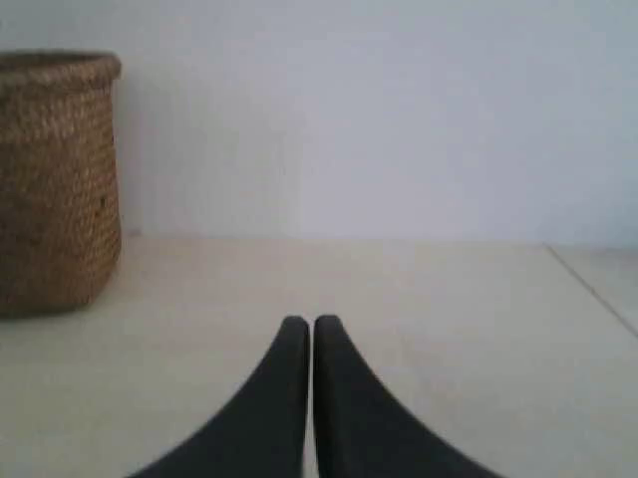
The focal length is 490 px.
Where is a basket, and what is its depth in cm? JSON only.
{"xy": [55, 179], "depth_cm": 46.5}
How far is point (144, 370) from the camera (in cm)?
43.9
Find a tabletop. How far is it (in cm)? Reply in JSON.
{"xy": [593, 289], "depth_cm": 60.0}
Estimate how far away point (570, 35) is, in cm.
59.7
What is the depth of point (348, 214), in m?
0.695
